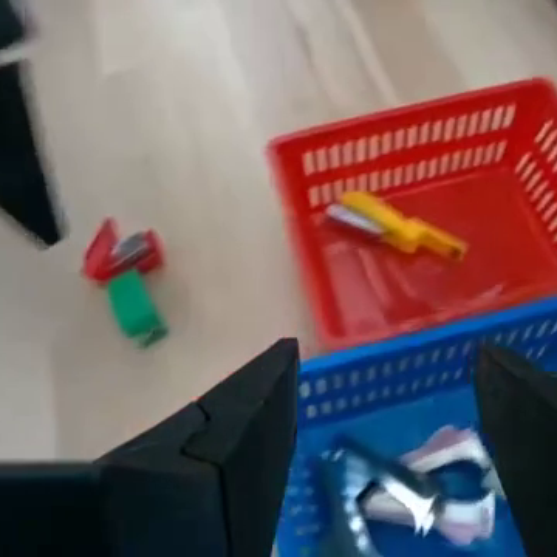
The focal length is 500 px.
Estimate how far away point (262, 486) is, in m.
0.075
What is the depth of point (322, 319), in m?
0.213
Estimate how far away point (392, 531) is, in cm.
21.7
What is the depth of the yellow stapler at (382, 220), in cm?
27.4
